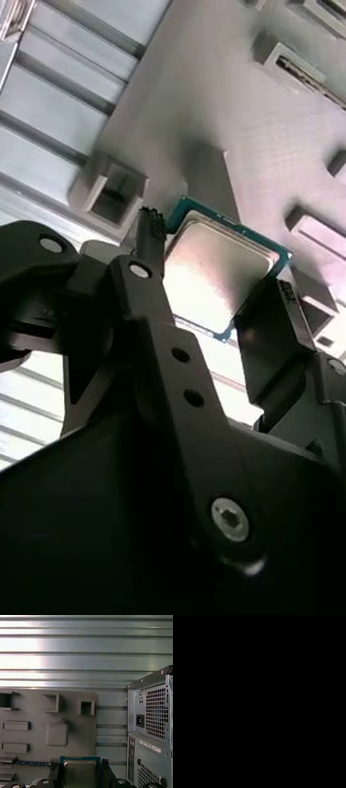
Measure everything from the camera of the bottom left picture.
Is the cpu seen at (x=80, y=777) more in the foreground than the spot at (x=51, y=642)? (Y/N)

Y

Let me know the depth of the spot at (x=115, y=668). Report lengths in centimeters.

Somewhere near 37.9 cm.

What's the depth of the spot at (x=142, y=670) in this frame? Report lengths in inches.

The spot at (x=142, y=670) sits about 15.1 in away.

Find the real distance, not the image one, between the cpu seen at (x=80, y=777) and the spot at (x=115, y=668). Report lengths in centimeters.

roughly 28.1 cm

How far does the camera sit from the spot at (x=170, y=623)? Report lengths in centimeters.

The depth is 39.2 cm.

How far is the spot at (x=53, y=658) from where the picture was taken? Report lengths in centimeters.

Somewhere near 37.1 cm.

